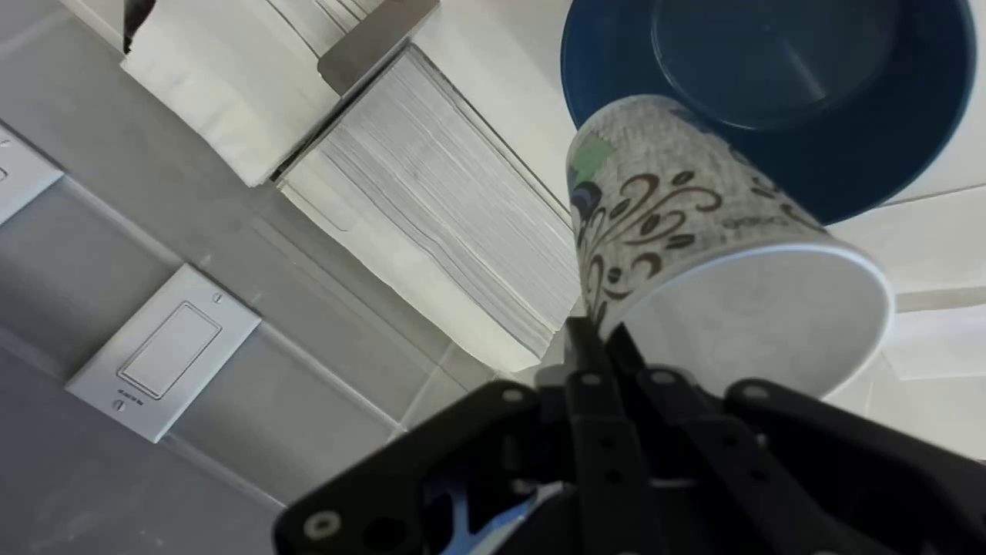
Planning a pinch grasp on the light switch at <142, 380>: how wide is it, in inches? 2.8 in
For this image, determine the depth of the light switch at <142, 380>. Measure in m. 0.412 m
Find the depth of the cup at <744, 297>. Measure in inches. 7.5 in
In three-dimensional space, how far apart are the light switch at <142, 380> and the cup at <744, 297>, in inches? 16.3 in
